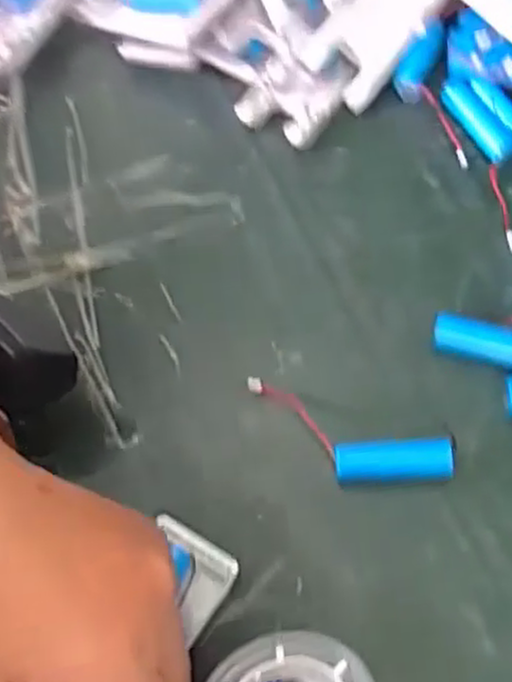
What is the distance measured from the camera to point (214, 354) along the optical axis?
0.354 metres

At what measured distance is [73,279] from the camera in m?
0.377

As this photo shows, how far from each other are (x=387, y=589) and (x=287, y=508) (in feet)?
0.181

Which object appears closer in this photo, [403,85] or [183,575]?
[183,575]

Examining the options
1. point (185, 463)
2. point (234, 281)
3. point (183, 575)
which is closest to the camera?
point (183, 575)

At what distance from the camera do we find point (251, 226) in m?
0.382

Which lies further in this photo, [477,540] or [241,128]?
[241,128]

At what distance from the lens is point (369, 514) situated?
309 millimetres

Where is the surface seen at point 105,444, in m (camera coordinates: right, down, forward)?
(-0.065, 0.047, 0.339)

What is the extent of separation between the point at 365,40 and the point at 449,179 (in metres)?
0.088

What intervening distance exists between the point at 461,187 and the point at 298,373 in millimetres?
136

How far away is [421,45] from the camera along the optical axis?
1.299 feet

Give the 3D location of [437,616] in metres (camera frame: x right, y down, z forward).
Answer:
(0.074, 0.112, 0.286)

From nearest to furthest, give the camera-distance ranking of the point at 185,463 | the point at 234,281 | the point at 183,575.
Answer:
the point at 183,575
the point at 185,463
the point at 234,281

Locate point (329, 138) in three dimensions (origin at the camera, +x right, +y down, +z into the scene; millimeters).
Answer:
(41, -106, 397)

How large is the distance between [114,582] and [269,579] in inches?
3.78

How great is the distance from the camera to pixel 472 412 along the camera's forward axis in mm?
320

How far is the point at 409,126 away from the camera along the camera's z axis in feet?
1.300

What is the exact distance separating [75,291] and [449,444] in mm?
193

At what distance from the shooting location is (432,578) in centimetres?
29.3

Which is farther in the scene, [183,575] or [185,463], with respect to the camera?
[185,463]

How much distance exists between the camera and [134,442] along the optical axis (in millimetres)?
337

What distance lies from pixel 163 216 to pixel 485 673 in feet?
0.859
